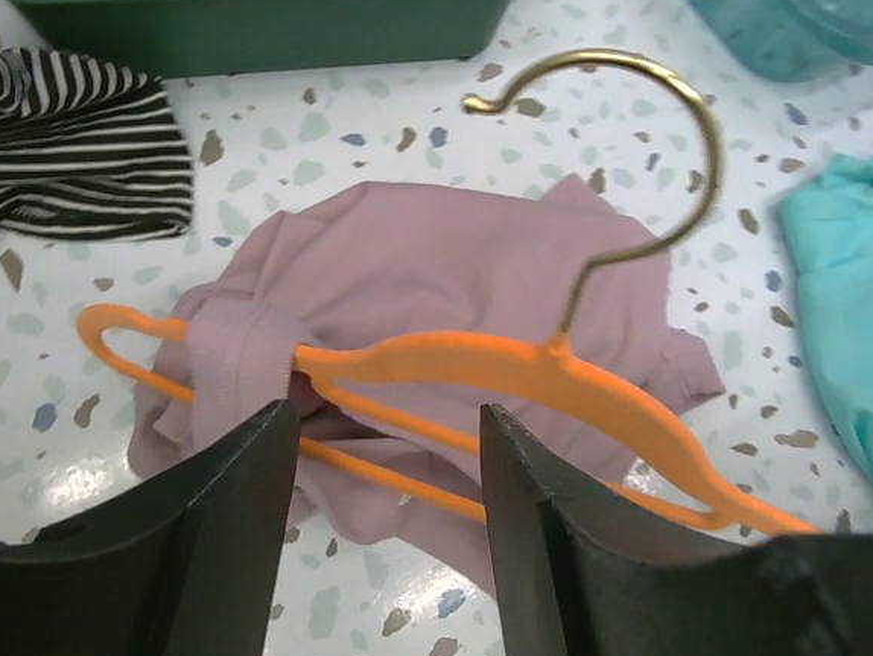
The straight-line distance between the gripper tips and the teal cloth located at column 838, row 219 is 15 inches.
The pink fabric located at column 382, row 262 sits 14 inches from the camera.
